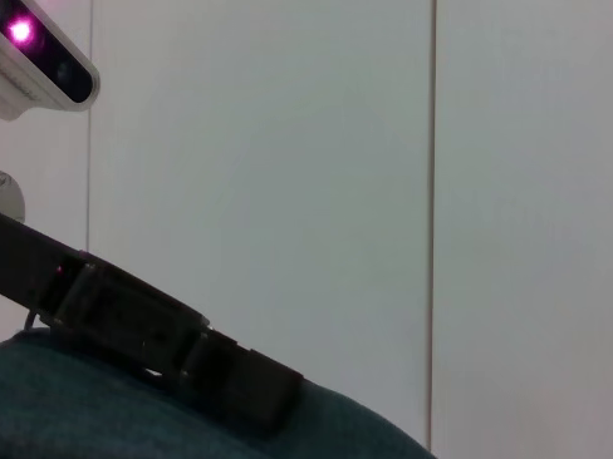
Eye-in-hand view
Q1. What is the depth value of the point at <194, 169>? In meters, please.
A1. The depth is 0.572 m.

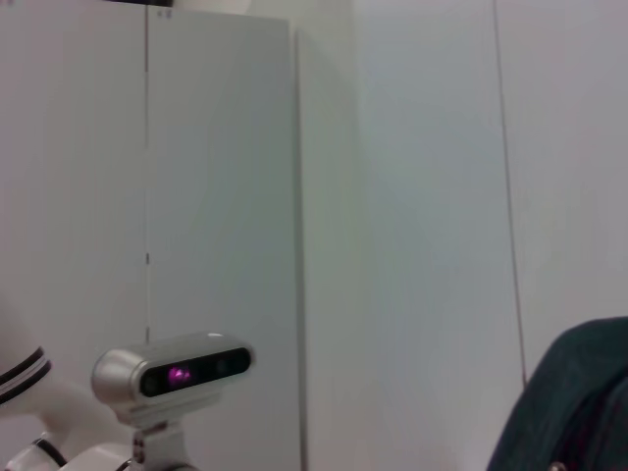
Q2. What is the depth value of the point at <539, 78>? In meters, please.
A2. The depth is 0.632 m.

